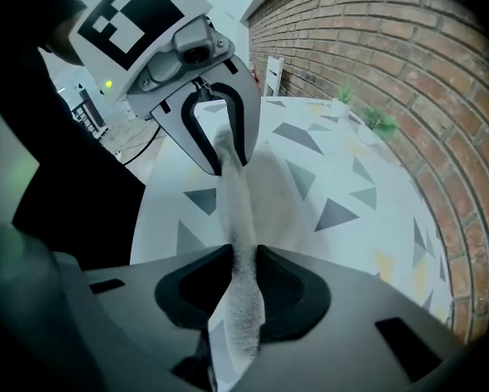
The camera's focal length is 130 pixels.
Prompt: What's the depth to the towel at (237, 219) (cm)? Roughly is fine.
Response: I'd say 12 cm.

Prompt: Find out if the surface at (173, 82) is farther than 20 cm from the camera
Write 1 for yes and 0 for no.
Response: 0

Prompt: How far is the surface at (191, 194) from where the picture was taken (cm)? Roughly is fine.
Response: About 18 cm from the camera.

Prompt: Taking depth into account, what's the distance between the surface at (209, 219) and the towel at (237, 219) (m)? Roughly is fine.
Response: Approximately 0.05 m.

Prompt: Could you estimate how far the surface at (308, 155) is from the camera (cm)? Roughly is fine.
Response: 21 cm from the camera.

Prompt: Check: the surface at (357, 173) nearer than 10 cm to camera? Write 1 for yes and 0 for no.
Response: 0

